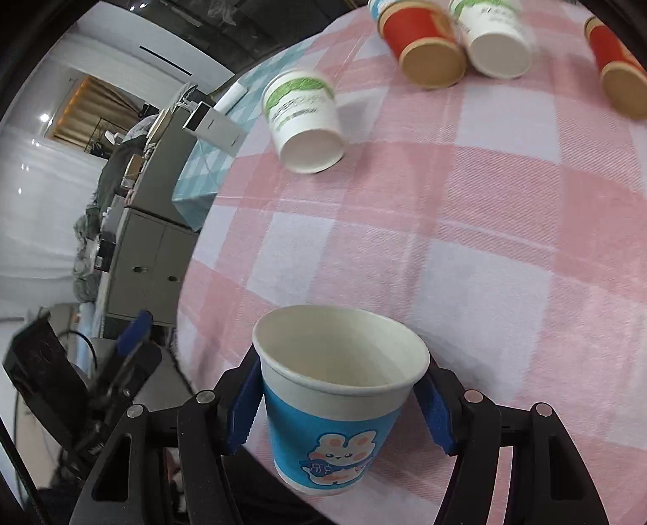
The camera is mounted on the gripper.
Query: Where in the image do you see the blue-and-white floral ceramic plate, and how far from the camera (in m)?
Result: not in the image
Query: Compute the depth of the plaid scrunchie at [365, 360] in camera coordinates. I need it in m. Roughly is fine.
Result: not in view
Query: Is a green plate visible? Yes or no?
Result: no
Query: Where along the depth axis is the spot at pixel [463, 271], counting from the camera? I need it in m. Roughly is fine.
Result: 0.12
